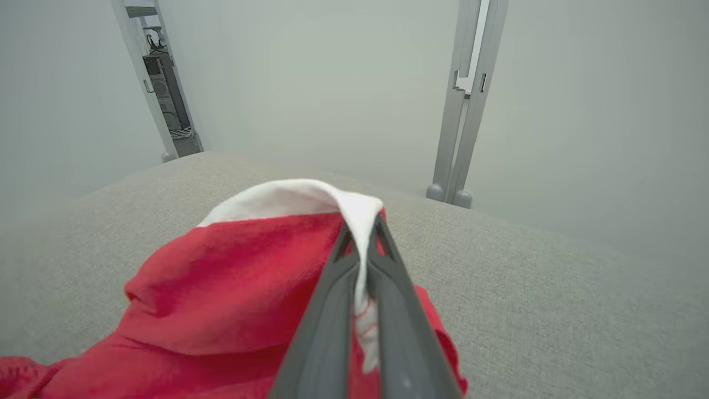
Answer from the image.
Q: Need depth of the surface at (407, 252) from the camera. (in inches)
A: Estimated at 11.3 inches.
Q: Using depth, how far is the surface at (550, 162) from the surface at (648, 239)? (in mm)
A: About 239 millimetres, straight-line.
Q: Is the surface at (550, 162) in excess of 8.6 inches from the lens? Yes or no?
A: Yes
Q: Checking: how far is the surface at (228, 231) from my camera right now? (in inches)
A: About 4.7 inches from the camera.
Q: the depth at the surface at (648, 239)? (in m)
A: Approximately 0.503 metres.
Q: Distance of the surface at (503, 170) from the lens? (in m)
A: Roughly 0.589 metres.
